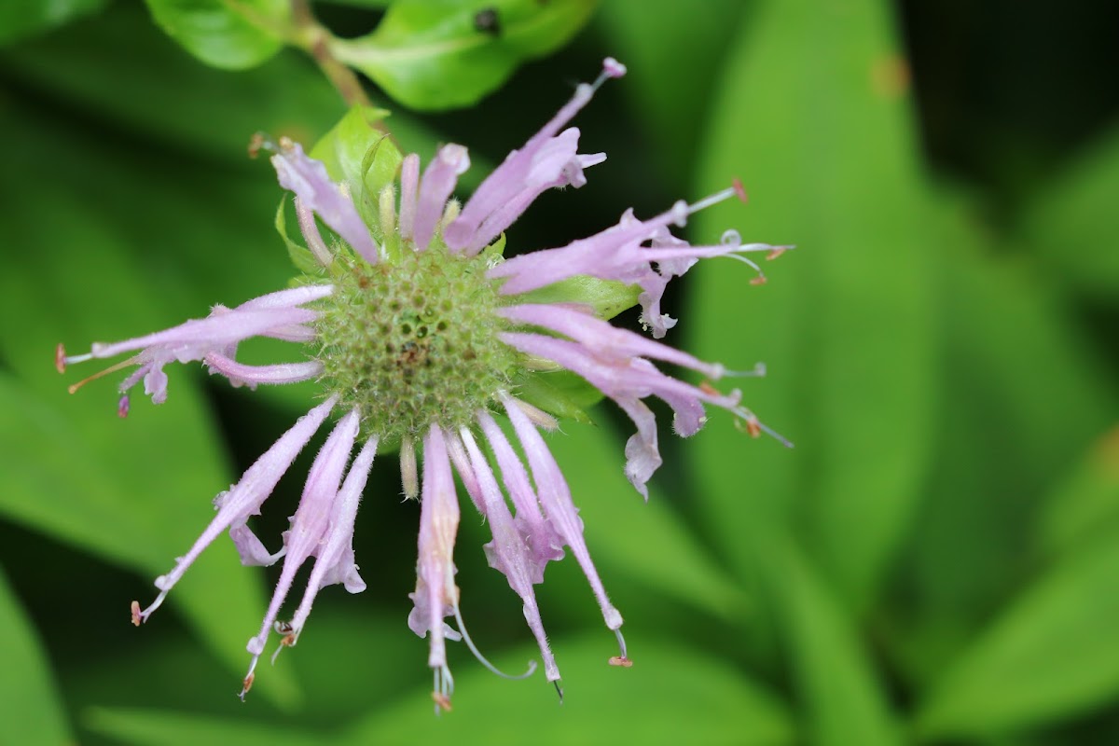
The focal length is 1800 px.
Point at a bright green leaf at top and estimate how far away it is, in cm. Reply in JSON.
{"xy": [360, 158], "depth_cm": 19.4}
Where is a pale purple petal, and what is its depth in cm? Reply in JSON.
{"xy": [509, 550], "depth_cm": 18.5}
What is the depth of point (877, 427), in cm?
27.6
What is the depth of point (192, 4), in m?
0.21
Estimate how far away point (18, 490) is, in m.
0.20
